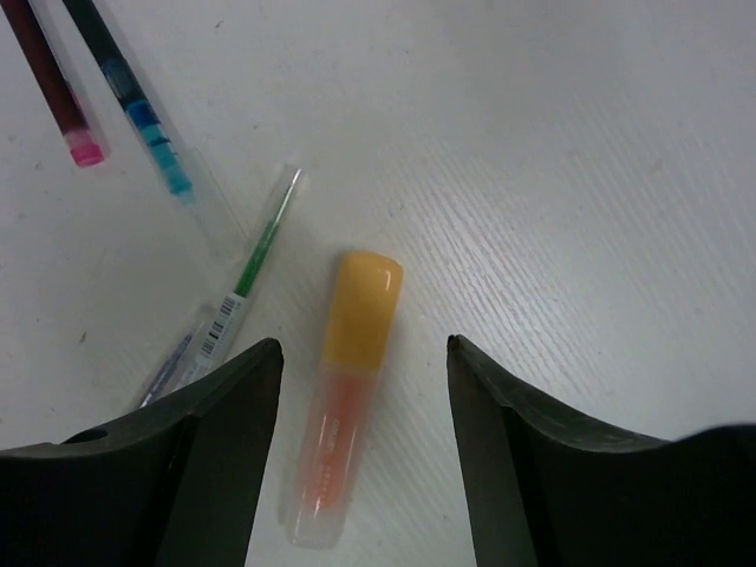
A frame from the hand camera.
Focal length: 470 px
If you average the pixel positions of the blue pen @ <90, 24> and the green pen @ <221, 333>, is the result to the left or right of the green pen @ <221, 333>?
Left
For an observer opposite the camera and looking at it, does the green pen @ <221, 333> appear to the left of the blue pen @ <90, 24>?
Yes
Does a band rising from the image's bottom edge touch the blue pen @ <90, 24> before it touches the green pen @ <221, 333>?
No
